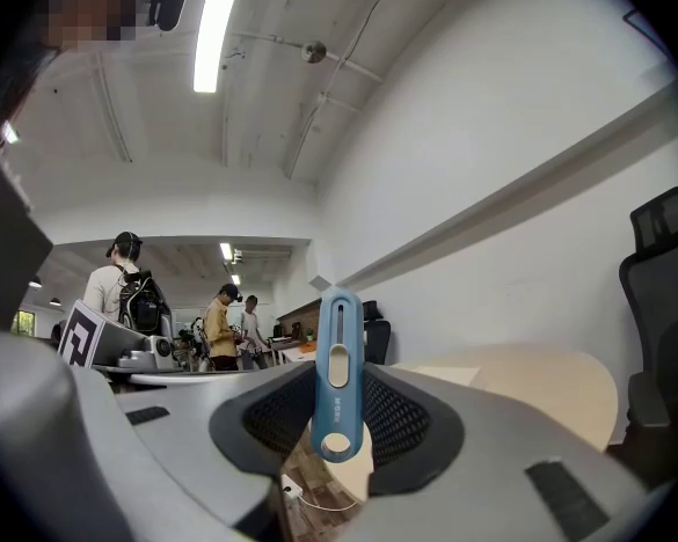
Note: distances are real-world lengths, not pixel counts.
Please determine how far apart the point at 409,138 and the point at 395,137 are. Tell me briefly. Just about 16cm.
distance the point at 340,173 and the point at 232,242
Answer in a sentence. They're about 155cm apart.
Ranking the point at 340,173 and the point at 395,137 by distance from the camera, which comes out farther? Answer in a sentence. I think the point at 340,173.
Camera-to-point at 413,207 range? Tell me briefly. Around 105cm.
